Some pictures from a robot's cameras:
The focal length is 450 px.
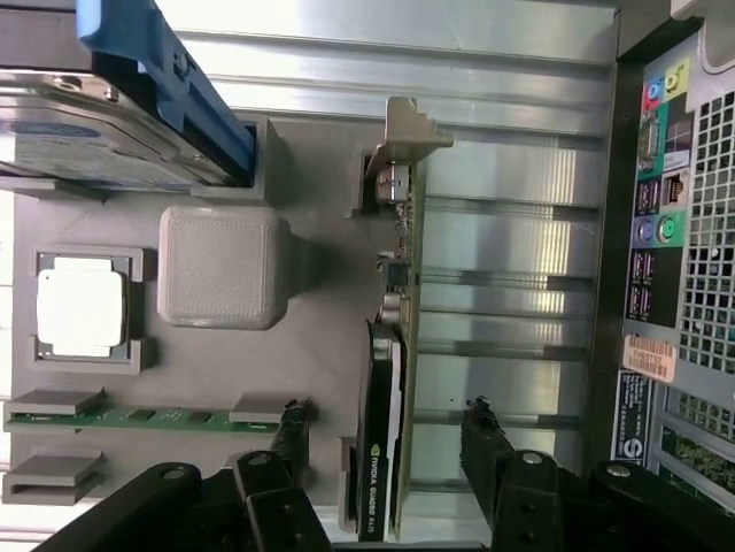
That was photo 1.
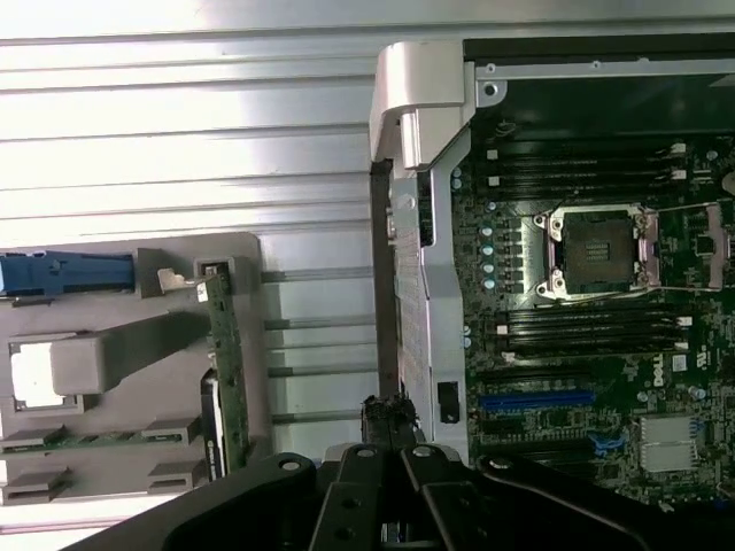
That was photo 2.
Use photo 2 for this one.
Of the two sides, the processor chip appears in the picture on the right.
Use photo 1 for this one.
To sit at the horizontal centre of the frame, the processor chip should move right.
